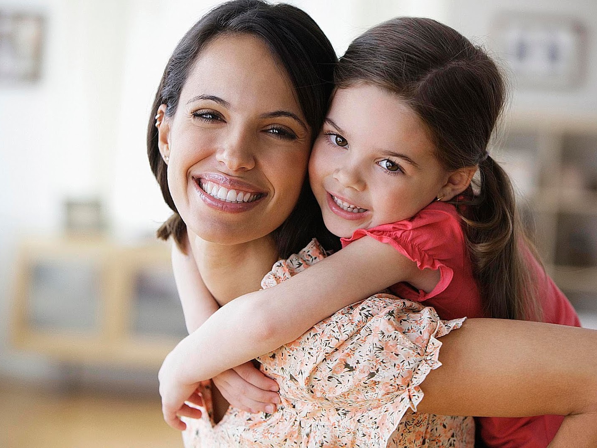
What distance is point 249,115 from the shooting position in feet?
3.13

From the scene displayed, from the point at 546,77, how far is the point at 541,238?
1.28 meters

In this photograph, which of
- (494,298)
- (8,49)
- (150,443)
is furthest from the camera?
(8,49)

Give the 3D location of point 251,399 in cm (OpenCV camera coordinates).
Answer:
(-7, 27, 100)

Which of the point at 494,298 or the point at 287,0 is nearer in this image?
the point at 494,298

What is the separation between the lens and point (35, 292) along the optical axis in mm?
4373

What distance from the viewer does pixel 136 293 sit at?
4.27m

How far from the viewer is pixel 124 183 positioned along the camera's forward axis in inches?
186

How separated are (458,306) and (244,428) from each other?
0.40 m

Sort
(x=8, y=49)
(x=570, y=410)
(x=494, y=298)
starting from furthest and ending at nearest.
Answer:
(x=8, y=49), (x=494, y=298), (x=570, y=410)

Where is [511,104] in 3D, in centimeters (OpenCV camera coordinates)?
(40, -23, 123)

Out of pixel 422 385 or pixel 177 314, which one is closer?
pixel 422 385

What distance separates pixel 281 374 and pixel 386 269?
0.73 ft

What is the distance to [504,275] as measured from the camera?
1045 mm

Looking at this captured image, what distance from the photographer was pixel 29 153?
15.8 feet

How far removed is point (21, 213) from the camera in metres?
4.87

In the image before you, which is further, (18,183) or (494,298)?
(18,183)

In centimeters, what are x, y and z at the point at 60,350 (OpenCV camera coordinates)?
(-159, 85, 430)

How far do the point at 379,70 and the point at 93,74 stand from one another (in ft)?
13.5

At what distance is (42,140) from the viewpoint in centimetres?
480

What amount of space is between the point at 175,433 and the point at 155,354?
23.1 inches

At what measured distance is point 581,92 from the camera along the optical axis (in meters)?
4.95

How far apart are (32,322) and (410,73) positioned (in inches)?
159
